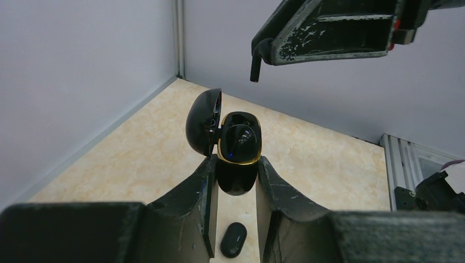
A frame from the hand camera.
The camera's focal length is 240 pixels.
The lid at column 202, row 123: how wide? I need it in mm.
17 mm.

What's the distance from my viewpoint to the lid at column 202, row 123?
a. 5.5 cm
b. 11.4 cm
b. 11.4 cm

